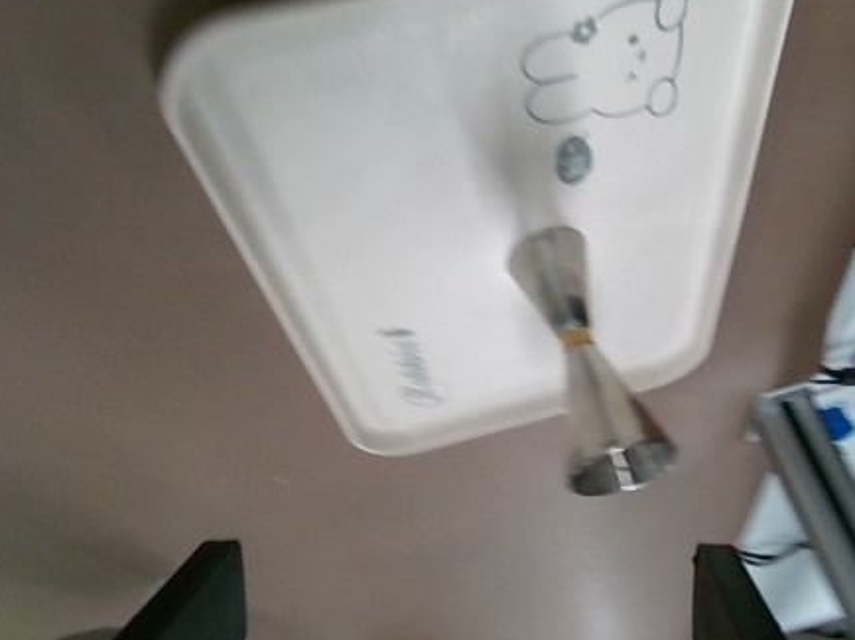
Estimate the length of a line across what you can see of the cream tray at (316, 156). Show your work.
Actual size ~ 22.1 cm
Edges: (239, 252), (760, 135)
Apparent size = sqrt((760 - 239)**2 + (252 - 135)**2) = 534 px
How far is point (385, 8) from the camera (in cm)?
24.5
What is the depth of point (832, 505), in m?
0.521
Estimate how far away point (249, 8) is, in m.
0.237
